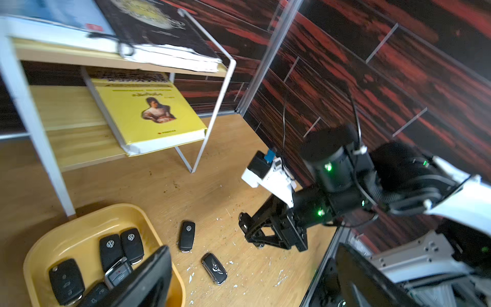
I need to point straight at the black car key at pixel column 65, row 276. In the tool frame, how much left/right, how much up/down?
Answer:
0.322 m left, 0.221 m down.
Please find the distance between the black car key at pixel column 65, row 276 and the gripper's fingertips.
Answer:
0.407 m.
